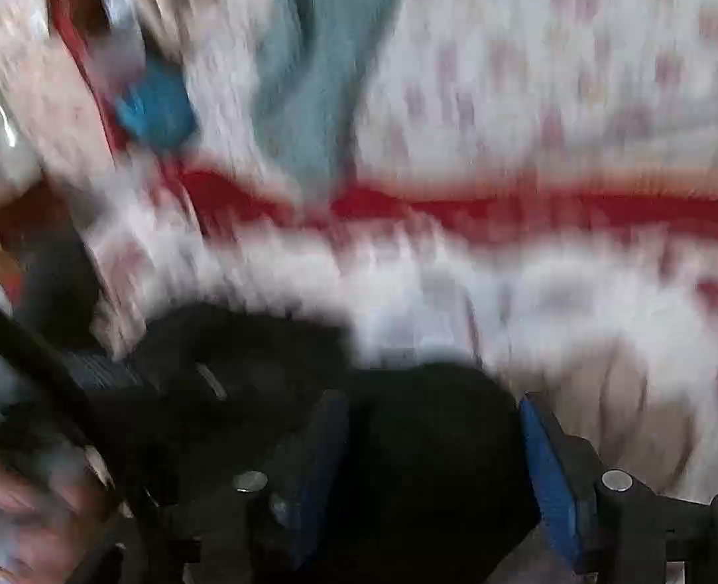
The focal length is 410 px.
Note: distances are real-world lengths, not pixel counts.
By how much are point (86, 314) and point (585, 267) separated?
0.963 ft

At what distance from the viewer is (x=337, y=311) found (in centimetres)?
28.4

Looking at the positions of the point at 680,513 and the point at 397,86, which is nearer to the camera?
the point at 680,513

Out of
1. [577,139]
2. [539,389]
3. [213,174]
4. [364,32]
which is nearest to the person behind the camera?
[539,389]

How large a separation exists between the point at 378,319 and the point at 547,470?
18.3cm

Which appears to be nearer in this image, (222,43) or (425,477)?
(425,477)

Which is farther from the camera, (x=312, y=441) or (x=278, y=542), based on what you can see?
(x=312, y=441)

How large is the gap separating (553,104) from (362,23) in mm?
258

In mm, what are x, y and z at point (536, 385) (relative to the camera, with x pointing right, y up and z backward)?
(75, -41, -161)

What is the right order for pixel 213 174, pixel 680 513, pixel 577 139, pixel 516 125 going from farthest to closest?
pixel 213 174 > pixel 516 125 > pixel 577 139 > pixel 680 513

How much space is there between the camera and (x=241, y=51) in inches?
26.65

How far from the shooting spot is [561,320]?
7.09 inches

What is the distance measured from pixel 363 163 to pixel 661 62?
363mm

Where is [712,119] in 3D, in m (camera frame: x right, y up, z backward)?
(0.258, 0.136, -0.201)

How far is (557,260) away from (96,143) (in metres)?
1.685

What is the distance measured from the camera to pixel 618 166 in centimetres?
28.2

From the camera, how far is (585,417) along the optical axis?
0.140 meters

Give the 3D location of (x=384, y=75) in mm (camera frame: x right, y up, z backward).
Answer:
(22, 252, -430)

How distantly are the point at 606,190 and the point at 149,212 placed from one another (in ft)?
2.285

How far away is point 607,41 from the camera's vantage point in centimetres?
24.5

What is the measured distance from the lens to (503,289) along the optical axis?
22.5 cm

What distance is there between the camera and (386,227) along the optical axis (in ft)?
1.201

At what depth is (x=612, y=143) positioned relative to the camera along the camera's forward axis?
0.275 meters
